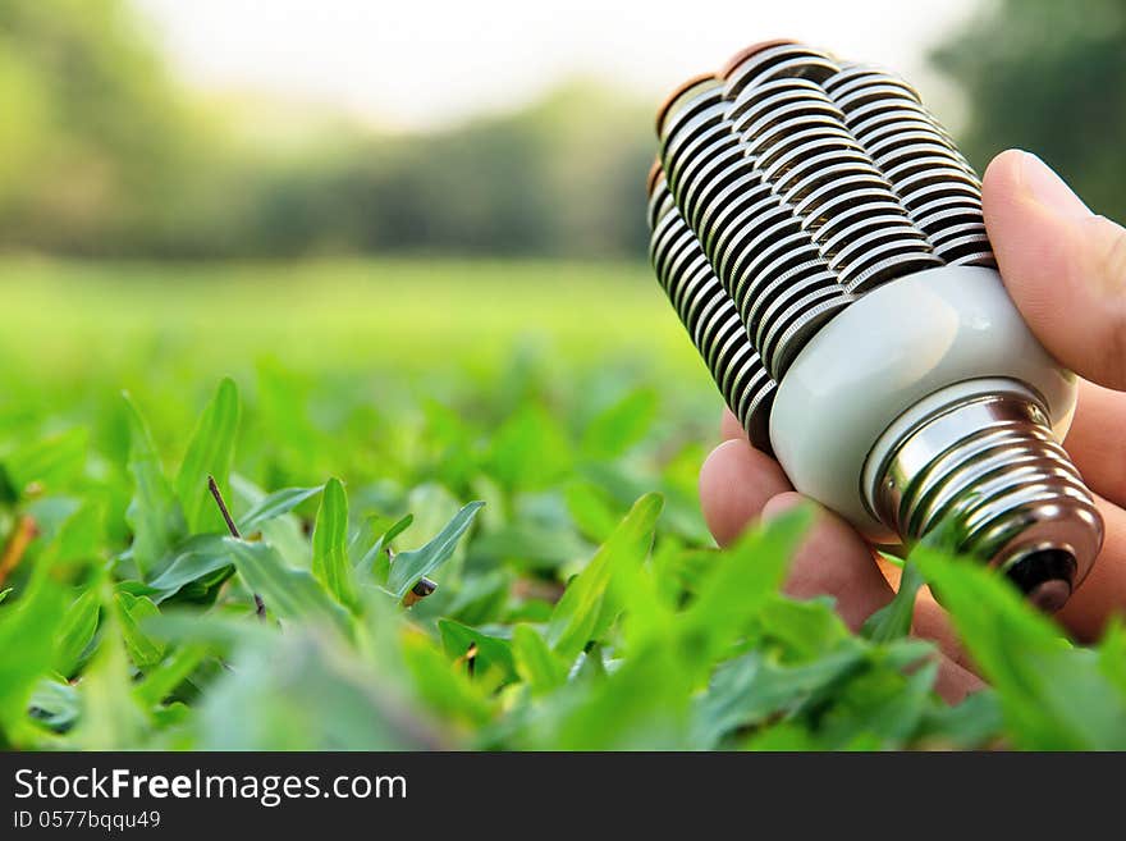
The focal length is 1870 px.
| the energy saving light bulb at 864,314 to the white ceramic bulb base at 911,387 straight line | 1.3 centimeters |
| d(the spot at pixel 168,544, the metal screw thread at 992,488) | 14.1 centimeters |
| the metal screw thread depth | 25.4 centimeters |
| nearer to lens (the grass blade at 209,458 / the energy saving light bulb at 864,314) | The energy saving light bulb |
| Euclidean distance the grass blade at 209,458 to the spot at pixel 1003,472 | 14.4 centimeters |
| the white ceramic bulb base at 911,387 depth value | 26.5 centimeters |
